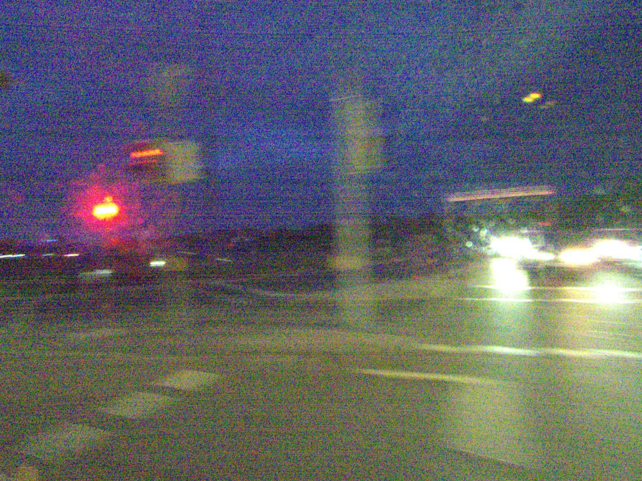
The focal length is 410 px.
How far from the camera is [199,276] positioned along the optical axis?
48.9ft

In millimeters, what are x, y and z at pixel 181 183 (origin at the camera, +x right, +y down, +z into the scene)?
(-2184, -850, 6380)

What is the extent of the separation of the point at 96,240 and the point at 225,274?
4759mm

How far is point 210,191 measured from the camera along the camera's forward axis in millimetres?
18451

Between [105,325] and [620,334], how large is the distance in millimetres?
8083

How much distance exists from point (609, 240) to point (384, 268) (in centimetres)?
1068

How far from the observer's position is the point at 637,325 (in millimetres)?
6580

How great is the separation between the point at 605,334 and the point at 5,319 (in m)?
10.7

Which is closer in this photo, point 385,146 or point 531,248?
point 385,146

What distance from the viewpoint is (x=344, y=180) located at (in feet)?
20.4

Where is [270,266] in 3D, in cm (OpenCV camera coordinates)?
(-241, 117, 1937)

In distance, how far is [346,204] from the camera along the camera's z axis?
20.8ft

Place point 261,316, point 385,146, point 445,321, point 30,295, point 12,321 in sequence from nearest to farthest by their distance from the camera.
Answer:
point 385,146 < point 445,321 < point 261,316 < point 12,321 < point 30,295

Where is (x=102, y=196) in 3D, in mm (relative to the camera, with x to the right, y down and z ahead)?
(-7559, -1480, 14113)

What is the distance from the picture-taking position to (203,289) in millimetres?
12483

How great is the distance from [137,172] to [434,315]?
5.37 metres

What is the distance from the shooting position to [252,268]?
60.2 ft

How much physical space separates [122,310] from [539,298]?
932 centimetres

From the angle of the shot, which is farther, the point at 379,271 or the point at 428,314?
the point at 379,271

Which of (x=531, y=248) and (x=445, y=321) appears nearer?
(x=445, y=321)

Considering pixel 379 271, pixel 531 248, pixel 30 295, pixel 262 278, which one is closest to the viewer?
pixel 30 295

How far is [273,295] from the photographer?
34.8 ft

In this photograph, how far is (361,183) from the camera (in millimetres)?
6372
